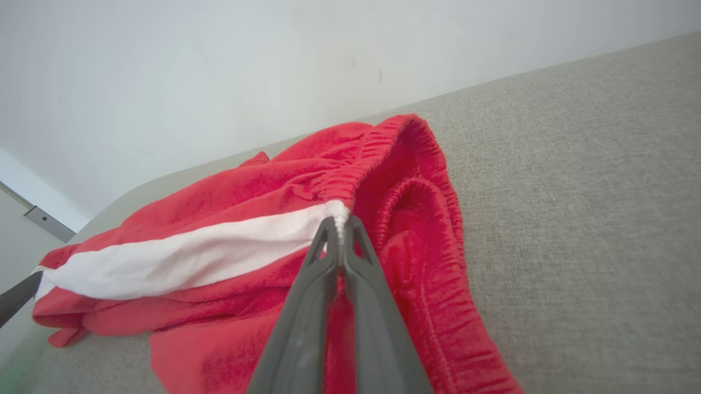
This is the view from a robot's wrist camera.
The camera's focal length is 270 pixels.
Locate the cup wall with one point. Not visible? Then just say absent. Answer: absent
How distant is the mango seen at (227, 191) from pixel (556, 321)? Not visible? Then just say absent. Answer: absent
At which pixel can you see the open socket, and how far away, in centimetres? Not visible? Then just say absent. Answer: absent
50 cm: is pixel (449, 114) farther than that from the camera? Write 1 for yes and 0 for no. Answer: 0
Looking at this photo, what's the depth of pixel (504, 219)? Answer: 13 cm
